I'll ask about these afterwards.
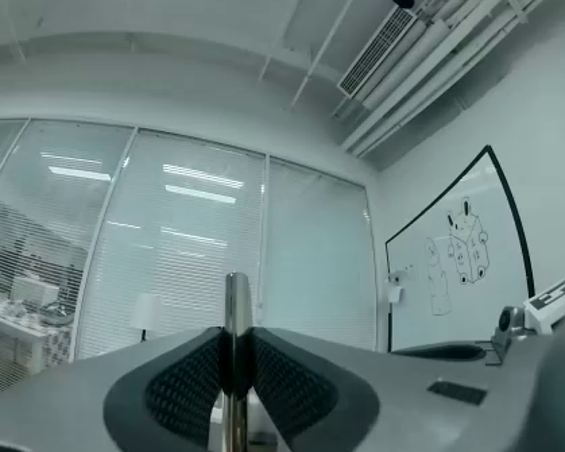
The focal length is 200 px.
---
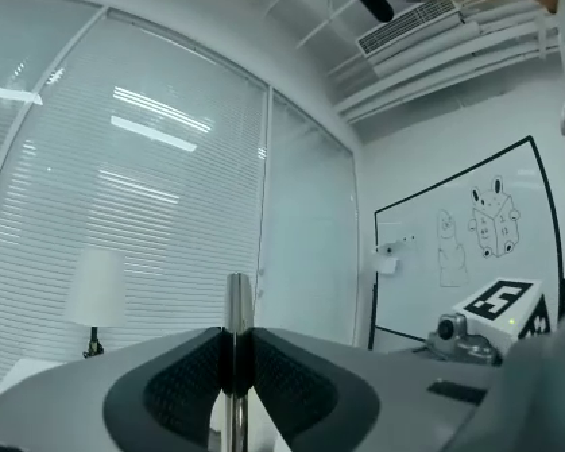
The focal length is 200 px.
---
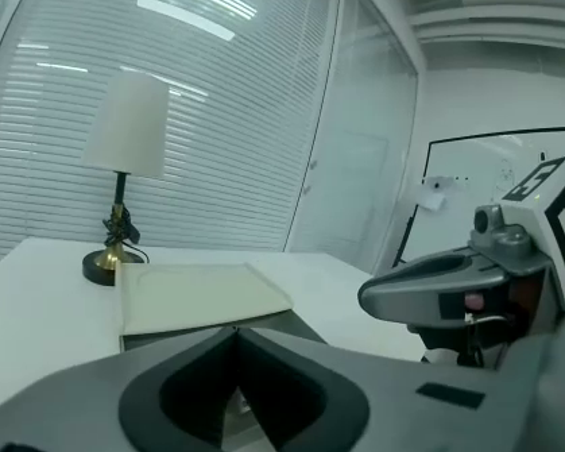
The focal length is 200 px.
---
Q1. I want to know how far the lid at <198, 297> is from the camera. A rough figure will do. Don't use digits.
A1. twenty-five centimetres

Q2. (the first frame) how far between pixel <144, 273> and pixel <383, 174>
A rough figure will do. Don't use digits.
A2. two hundred fifty-eight centimetres

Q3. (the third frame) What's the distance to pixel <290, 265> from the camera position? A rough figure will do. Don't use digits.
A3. seventy-five centimetres

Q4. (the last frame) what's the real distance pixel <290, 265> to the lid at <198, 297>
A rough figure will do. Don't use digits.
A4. fifty-three centimetres

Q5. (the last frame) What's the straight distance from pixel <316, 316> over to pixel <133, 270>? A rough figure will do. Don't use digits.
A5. thirty-eight centimetres

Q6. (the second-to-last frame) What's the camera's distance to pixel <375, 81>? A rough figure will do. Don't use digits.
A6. one hundred ninety-two centimetres

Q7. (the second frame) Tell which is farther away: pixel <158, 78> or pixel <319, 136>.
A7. pixel <319, 136>

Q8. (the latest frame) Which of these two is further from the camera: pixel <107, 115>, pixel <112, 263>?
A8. pixel <112, 263>

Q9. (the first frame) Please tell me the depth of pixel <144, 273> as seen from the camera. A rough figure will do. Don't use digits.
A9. one hundred six centimetres

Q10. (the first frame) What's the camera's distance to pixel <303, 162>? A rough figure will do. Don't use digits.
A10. one hundred eighty-nine centimetres

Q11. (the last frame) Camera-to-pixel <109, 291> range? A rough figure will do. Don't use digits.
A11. twenty-seven centimetres

